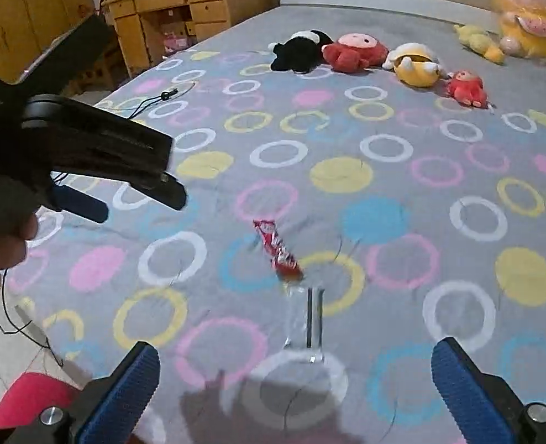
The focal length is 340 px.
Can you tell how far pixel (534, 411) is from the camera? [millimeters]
Estimated at 57 millimeters.
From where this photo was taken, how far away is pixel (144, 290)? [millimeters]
Roughly 457 millimeters from the viewpoint.
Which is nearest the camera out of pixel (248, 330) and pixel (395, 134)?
Pixel (248, 330) is closest.
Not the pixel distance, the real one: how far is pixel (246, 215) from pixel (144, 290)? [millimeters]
Best guess: 195 millimeters.
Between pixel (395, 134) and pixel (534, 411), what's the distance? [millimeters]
Roughly 680 millimeters.
